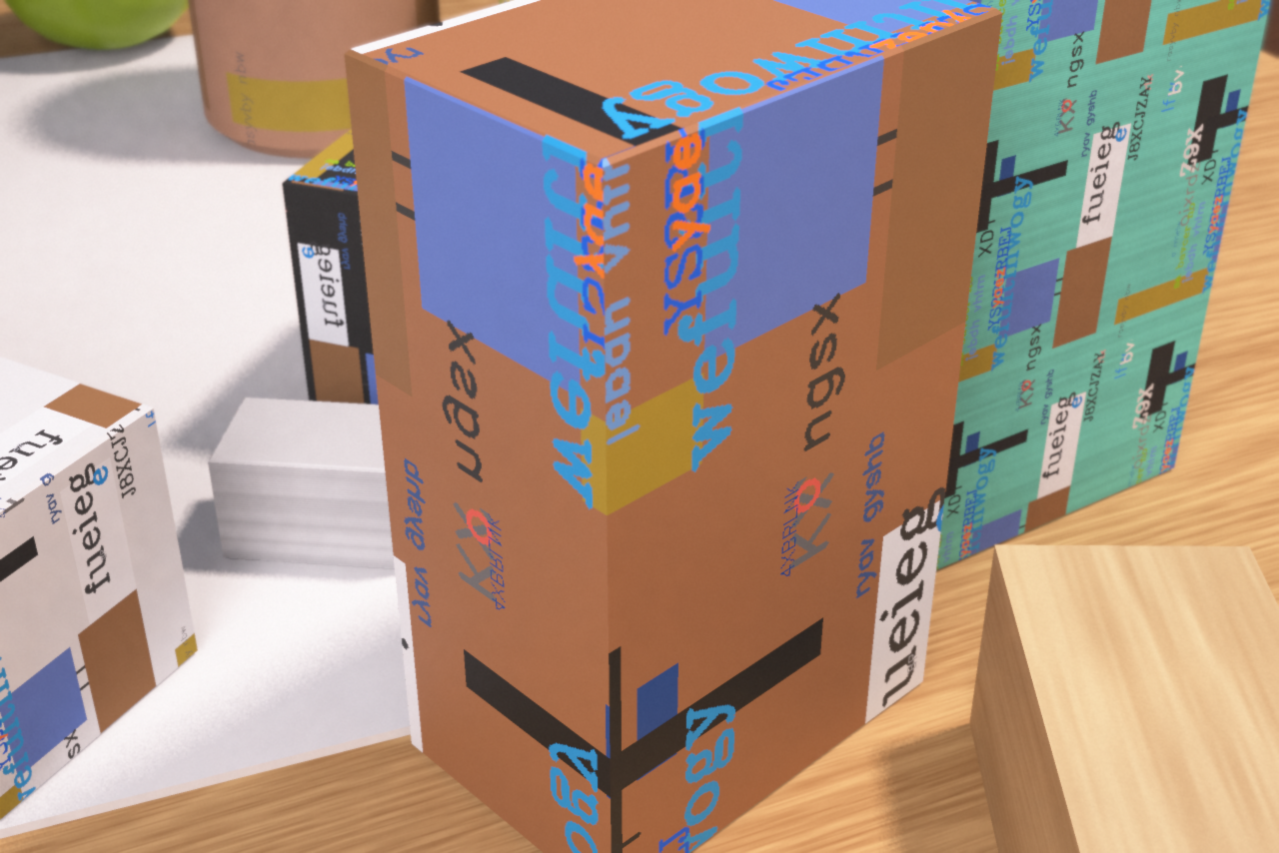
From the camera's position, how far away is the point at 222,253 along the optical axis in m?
0.54

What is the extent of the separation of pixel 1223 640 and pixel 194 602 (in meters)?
0.22

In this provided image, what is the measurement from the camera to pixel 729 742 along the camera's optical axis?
1.054 ft

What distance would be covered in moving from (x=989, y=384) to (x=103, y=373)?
24.7cm

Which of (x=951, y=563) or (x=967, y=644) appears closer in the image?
(x=967, y=644)

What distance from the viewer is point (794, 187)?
0.27 m

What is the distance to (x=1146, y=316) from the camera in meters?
0.40

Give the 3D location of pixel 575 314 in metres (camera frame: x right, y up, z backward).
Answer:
(-0.010, 0.017, -0.252)

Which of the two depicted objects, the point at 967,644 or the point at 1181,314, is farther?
the point at 1181,314

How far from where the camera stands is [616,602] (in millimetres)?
278

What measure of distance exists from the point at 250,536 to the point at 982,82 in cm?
20.3

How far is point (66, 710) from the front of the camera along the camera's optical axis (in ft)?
1.12

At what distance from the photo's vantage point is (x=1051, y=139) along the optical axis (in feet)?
1.16

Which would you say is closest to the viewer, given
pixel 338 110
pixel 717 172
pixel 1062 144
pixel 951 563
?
pixel 717 172

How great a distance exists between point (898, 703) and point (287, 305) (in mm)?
237

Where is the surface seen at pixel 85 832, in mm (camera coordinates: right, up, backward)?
(-109, -80, -333)

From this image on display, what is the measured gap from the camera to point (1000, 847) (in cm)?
32.6
